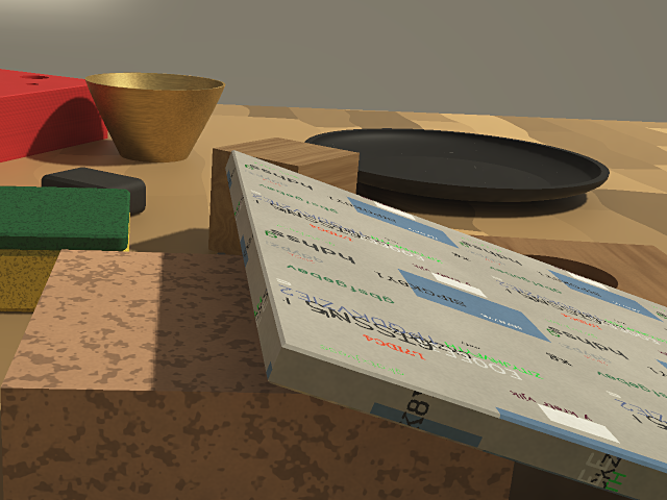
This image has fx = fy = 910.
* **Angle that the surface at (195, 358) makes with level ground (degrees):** 0 degrees
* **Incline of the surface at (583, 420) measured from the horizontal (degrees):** 18 degrees
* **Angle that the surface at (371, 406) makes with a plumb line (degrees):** 1 degree
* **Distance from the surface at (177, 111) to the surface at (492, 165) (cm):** 21.4 centimeters
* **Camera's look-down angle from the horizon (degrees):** 17 degrees
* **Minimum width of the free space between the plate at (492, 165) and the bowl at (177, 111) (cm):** 6.0 centimeters
